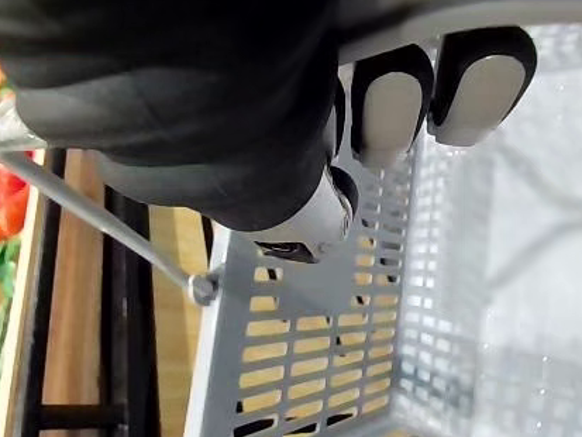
Verify: point (128, 81) has smaller depth from the camera than point (444, 295).
yep
Verify: point (219, 351) has smaller depth from the camera than point (460, 2).
nope
Verify: point (306, 429) has smaller depth from the camera than point (407, 248).
yep
Estimate depth: point (231, 212).
82 mm
